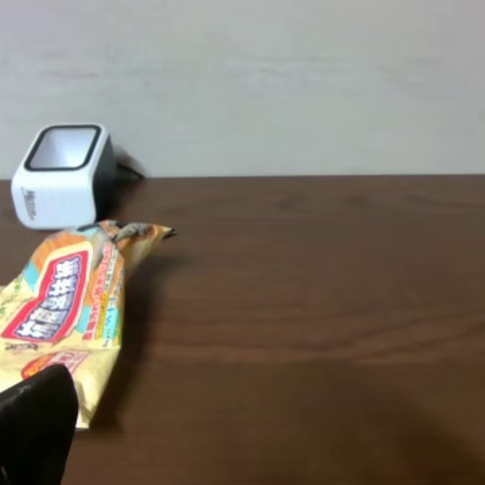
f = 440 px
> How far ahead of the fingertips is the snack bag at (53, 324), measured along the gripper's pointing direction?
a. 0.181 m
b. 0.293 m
a. 0.181 m
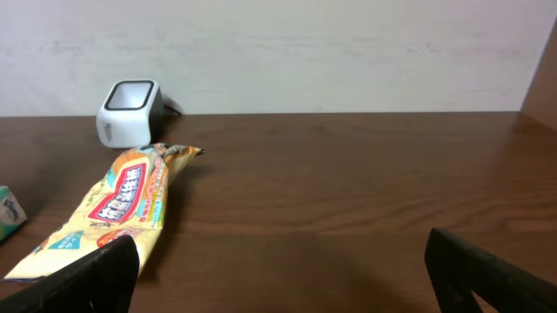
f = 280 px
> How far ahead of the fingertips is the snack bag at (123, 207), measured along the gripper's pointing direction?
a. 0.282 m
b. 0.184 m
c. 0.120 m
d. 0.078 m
b. 0.184 m
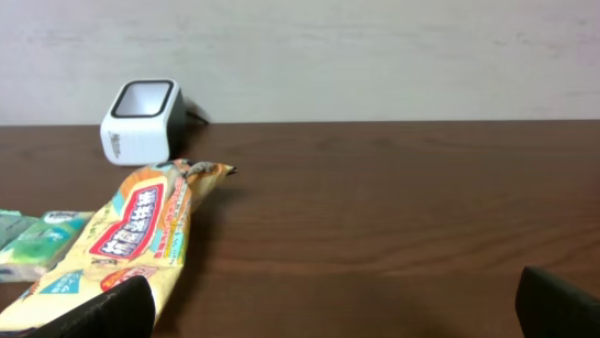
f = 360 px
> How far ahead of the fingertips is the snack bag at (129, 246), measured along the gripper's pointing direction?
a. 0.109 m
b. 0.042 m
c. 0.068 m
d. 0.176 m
d. 0.176 m
